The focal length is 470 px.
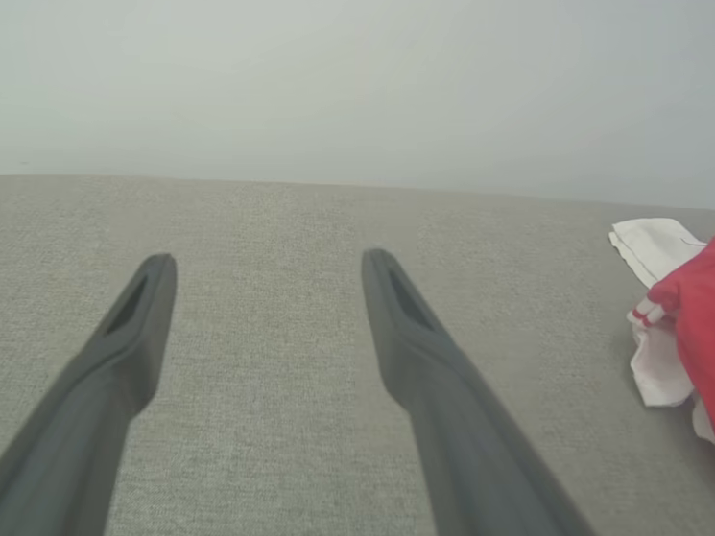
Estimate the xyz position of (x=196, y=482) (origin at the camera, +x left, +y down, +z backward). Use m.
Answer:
(0.069, 0.093, -0.201)

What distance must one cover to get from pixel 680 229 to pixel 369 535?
399 mm

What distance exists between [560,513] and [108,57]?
0.649m

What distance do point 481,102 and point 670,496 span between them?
0.515 m

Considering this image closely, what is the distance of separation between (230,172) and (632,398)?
1.737 ft

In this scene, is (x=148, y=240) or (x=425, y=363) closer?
(x=425, y=363)

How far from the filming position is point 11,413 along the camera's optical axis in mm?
208

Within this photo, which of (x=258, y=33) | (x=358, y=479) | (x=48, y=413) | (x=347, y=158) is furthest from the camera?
(x=347, y=158)

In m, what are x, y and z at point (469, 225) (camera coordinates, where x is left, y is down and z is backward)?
(-0.096, -0.037, -0.426)

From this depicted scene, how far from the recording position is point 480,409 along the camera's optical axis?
70 mm

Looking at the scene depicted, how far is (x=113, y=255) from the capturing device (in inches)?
12.52

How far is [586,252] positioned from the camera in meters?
0.408

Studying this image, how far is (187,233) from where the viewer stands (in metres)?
0.356

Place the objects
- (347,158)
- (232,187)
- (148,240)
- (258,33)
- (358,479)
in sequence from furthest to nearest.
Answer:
1. (347,158)
2. (258,33)
3. (232,187)
4. (148,240)
5. (358,479)

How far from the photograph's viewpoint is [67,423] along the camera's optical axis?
6.1cm

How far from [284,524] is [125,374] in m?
0.150

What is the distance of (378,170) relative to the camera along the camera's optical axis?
2.199 ft

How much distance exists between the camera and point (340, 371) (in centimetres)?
26.2

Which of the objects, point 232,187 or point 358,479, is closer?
point 358,479

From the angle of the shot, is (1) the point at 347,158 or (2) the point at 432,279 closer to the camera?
(2) the point at 432,279

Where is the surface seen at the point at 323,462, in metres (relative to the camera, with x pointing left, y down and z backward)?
(0.016, 0.088, -0.219)

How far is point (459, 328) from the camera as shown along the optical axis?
304mm

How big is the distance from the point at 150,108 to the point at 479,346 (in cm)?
51.3
